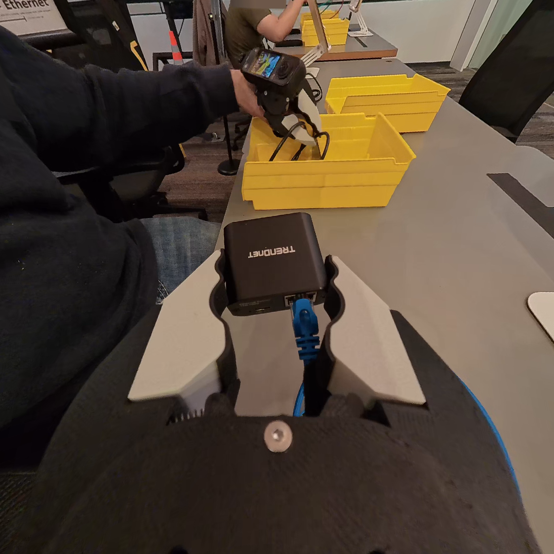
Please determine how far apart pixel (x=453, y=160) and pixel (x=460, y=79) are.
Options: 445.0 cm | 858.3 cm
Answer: 445.0 cm
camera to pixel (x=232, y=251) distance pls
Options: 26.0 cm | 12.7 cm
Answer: 12.7 cm
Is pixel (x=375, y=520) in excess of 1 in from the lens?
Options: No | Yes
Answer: Yes
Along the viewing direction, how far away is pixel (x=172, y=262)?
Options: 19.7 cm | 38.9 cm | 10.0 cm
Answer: 38.9 cm
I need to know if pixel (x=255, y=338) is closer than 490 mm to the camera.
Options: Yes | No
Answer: Yes
